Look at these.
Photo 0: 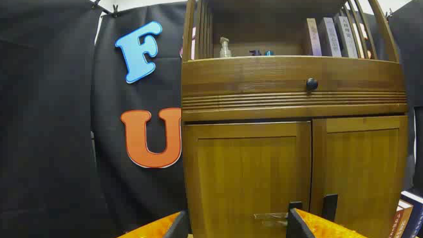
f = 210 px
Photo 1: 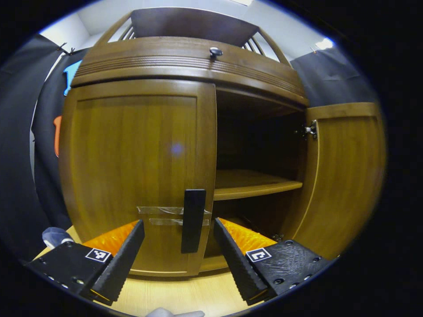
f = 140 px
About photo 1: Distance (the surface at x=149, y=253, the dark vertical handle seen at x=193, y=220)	0.146 m
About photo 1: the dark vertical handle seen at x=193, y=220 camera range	0.202 m
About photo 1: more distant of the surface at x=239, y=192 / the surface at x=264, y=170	The surface at x=264, y=170
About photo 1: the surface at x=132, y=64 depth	0.160 m
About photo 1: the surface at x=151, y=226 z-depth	0.201 m
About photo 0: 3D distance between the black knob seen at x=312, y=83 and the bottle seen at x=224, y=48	0.475 m
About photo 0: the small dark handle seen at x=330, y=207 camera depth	0.371 m
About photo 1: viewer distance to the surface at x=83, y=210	0.157 m
